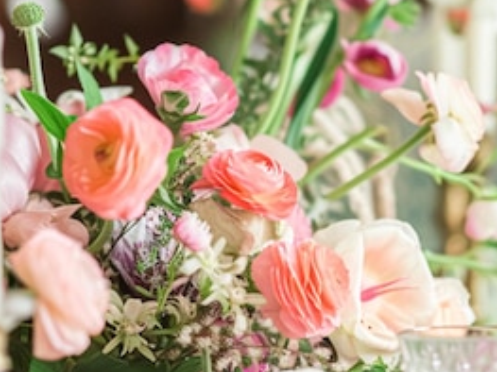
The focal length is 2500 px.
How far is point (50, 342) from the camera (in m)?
1.284
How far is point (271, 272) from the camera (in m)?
1.436
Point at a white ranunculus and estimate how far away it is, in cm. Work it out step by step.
Pixel: (380, 286)
Edge pixels: (377, 219), (382, 355)
Apparent span = √((382 − 377)² + (355 − 219)²) = 136 px
Actual span ≈ 8.2 cm
Distance from the camera = focal length × actual span / apparent span = 2500 × 8.2 / 136 = 150.7 cm
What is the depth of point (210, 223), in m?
1.479
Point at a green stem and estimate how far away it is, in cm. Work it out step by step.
Pixel: (380, 165)
Edge pixels: (329, 199), (429, 129)
Apparent span = √((429 − 329)² + (199 − 129)²) = 122 px
Actual span ≈ 7.9 cm
Distance from the camera = focal length × actual span / apparent span = 2500 × 7.9 / 122 = 161.9 cm
